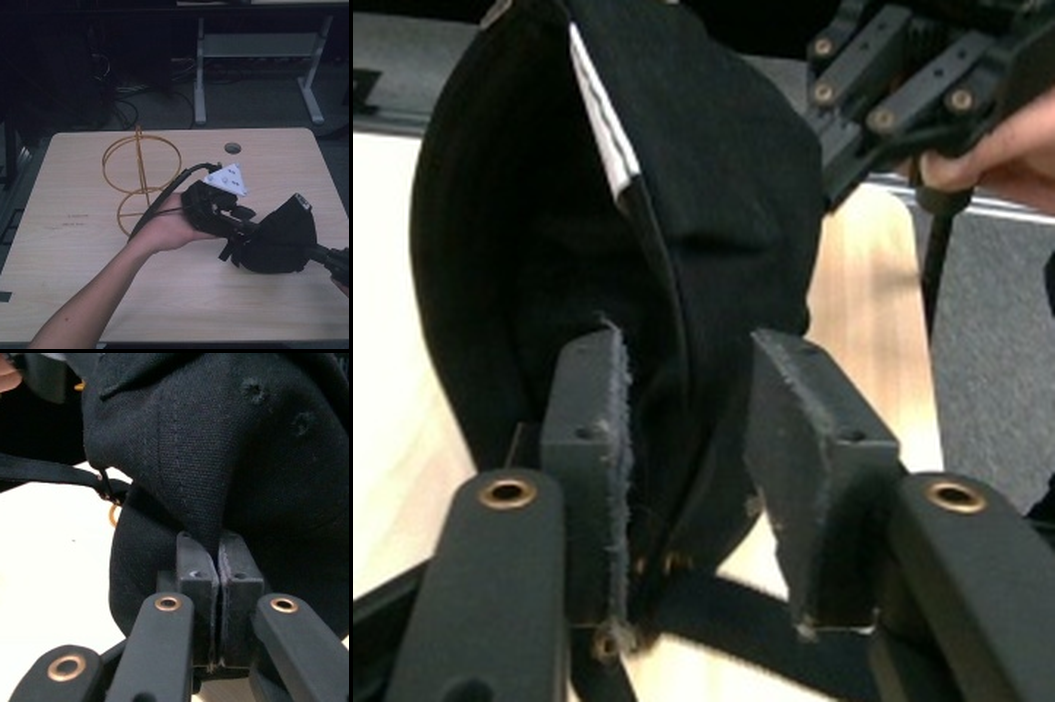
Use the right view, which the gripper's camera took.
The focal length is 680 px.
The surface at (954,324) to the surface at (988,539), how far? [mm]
It's about 1296 millimetres.
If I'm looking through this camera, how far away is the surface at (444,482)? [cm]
Around 30.4 centimetres.
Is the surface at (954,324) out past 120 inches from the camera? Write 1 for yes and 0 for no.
0
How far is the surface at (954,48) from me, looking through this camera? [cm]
About 21.9 centimetres from the camera.
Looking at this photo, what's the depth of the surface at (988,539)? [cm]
Depth: 6.7 centimetres.
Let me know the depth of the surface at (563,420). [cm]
Roughly 8.0 centimetres from the viewpoint.
